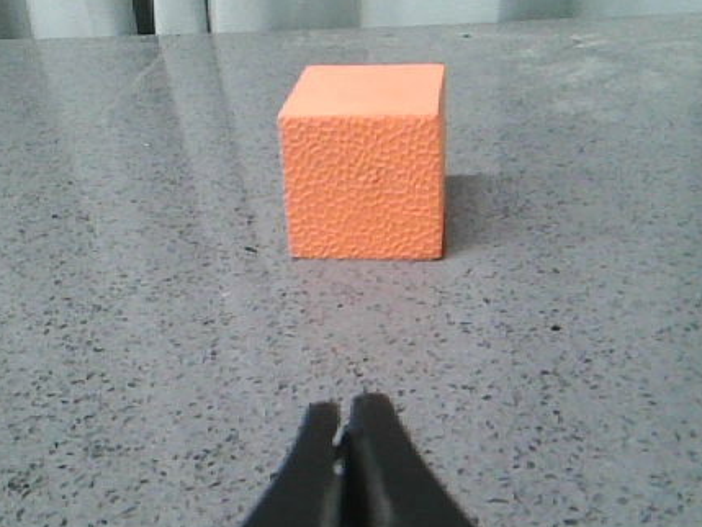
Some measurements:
In camera coordinates, pixel (x=563, y=405) has a depth of 24 centimeters.
Checking pixel (x=457, y=270) against pixel (x=653, y=369), the one with less depth is pixel (x=653, y=369).
The camera's distance to pixel (x=596, y=485) comes out to 21 centimeters.
The estimated depth of pixel (x=383, y=192) from the camera is 30 centimeters.
Looking through the camera, pixel (x=663, y=359) is about 25 centimeters away.
The distance from the camera to pixel (x=131, y=100) is 50 centimeters.
